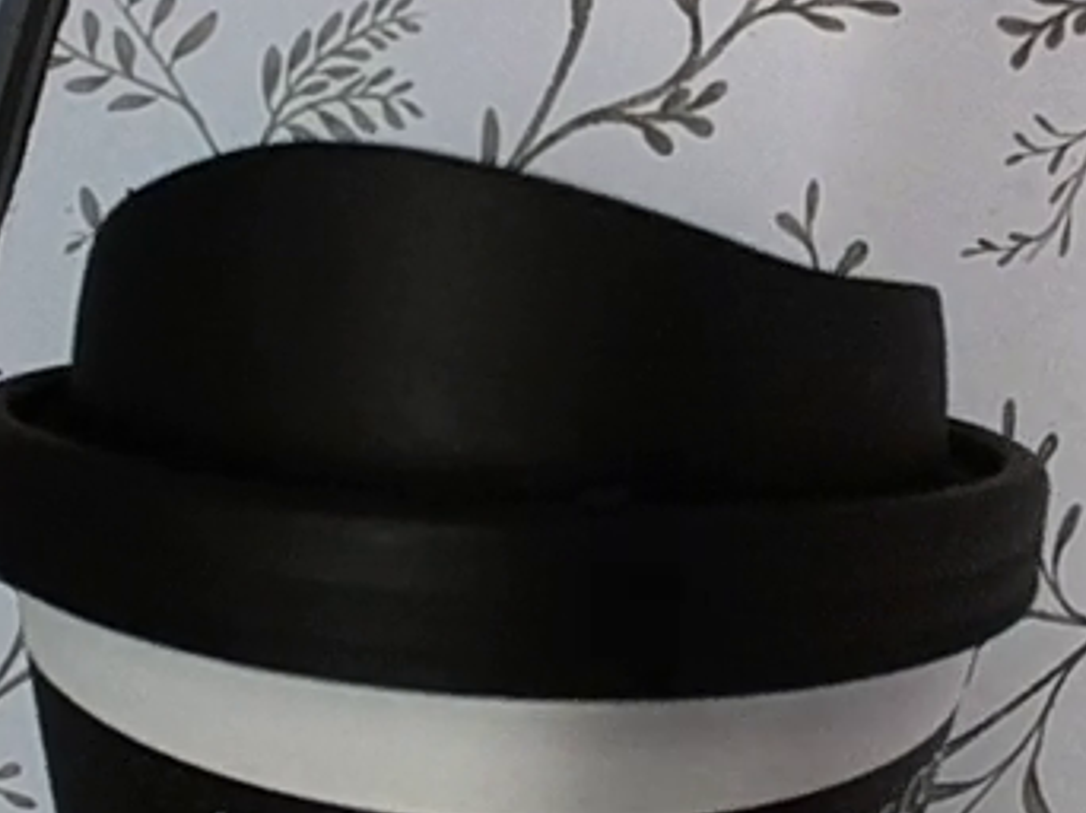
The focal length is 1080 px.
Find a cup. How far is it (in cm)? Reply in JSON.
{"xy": [512, 560], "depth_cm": 5.3}
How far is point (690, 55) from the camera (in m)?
0.138
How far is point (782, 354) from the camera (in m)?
0.064
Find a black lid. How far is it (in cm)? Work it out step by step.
Pixel: (401, 417)
Edges: (467, 689), (559, 186)
Span in pixels = √((559 - 467)² + (689 - 186)²) = 511 px
Physical span ≈ 2.8 cm
Depth = focal length · physical span / span in pixels = 1080 · 2.8 / 511 = 5.9 cm
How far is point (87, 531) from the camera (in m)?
0.060
